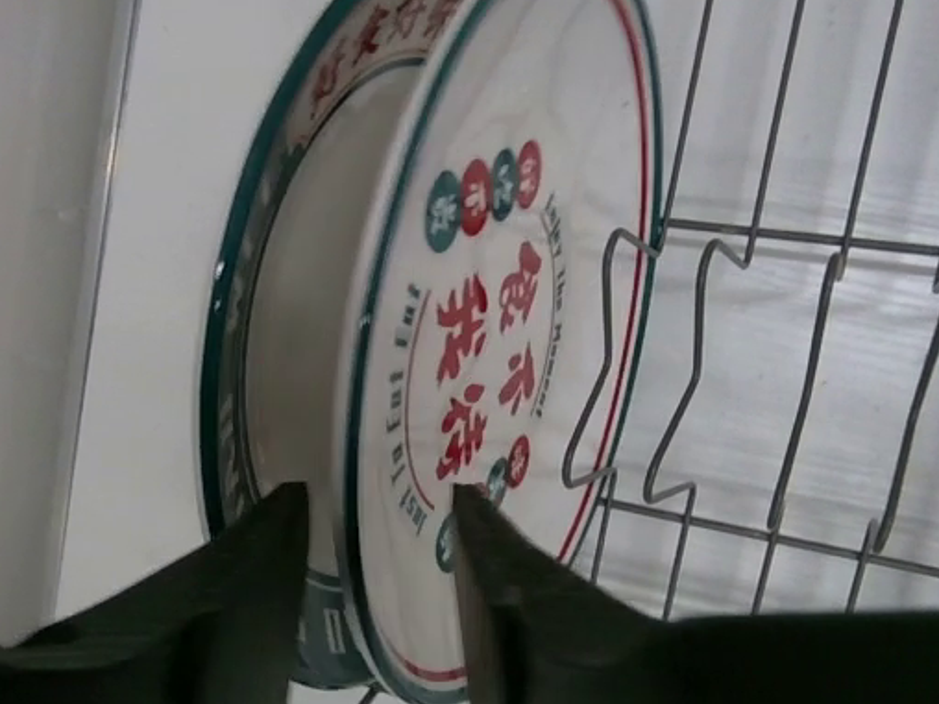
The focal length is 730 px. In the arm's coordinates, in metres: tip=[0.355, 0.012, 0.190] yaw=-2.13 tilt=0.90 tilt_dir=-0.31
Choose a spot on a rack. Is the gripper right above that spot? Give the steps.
Rack: pixel (653, 499)
Spot straight below the gripper: (374, 497)
Error right in the image ≈ 0.061 m
Error up in the image ≈ -0.022 m
Image right, in the arm's axes = (cos(yaw), sin(yaw)) = (cos(-2.13), sin(-2.13)) = (-0.531, -0.848)
Image up, in the arm's axes = (-sin(yaw), cos(yaw)) = (0.848, -0.531)
Move = error right · image right + error up · image up = 0.061 · (-0.531, -0.848) + (-0.022) · (0.848, -0.531) = (-0.051, -0.040) m
Target = tip + move = (0.355, 0.012) + (-0.051, -0.040) = (0.304, -0.028) m
Distance to move = √((-0.051)² + (-0.040)²) = 0.065 m
Lined up (within 0.02 m)? 0.065 ≥ 0.02, so no
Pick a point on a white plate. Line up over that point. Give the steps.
White plate: pixel (527, 148)
Spot straight below the gripper: (374, 497)
Error right in the image ≈ 0.024 m
Error up in the image ≈ 0.088 m
Image right, in the arm's axes = (cos(yaw), sin(yaw)) = (cos(-2.13), sin(-2.13)) = (-0.531, -0.848)
Image up, in the arm's axes = (-sin(yaw), cos(yaw)) = (0.848, -0.531)
Move = error right · image right + error up · image up = 0.024 · (-0.531, -0.848) + 0.088 · (0.848, -0.531) = (0.062, -0.067) m
Target = tip + move = (0.355, 0.012) + (0.062, -0.067) = (0.417, -0.055) m
Distance to move = √(0.062² + (-0.067)²) = 0.091 m
Lined up already (within 0.02 m)? 0.091 ≥ 0.02, so no
